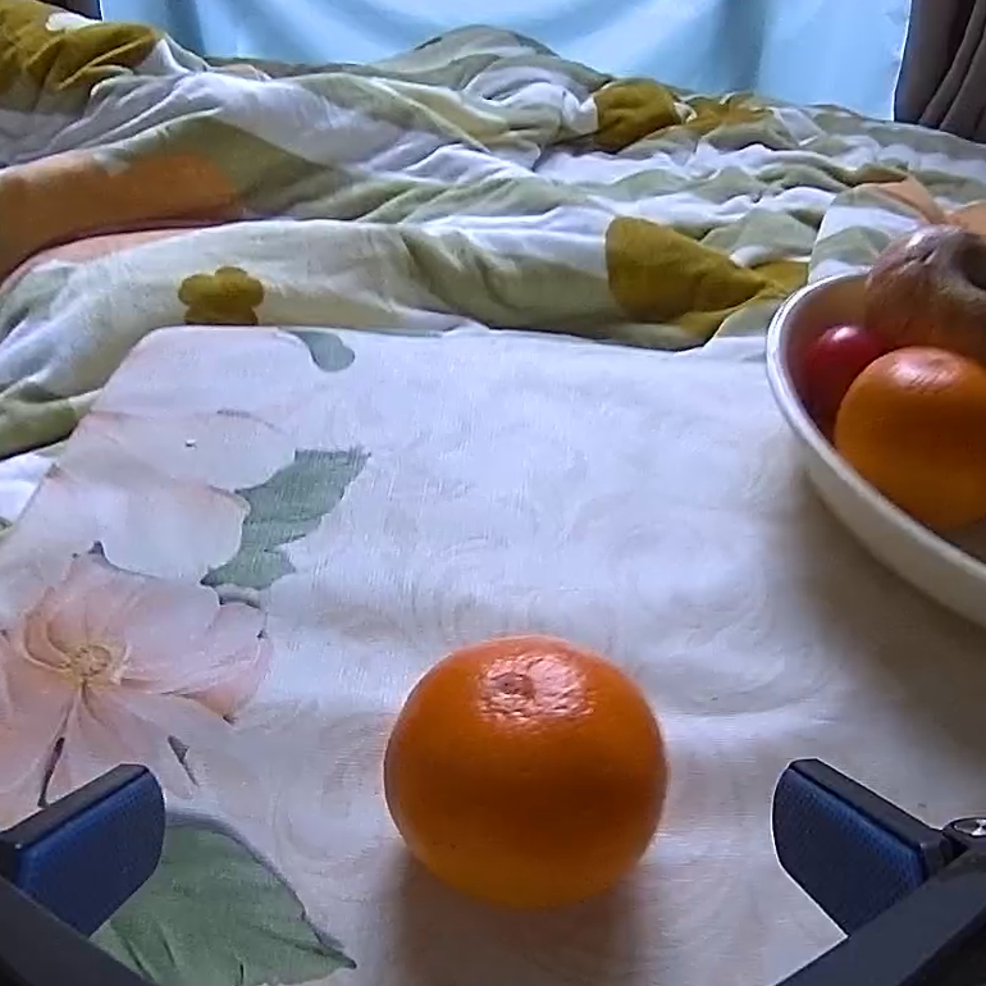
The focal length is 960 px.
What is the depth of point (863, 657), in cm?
24.3
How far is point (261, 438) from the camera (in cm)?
31.2
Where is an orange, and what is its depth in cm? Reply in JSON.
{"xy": [521, 761], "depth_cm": 17.4}
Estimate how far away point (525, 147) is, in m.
0.980
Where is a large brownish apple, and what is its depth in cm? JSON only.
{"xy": [941, 287], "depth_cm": 27.8}
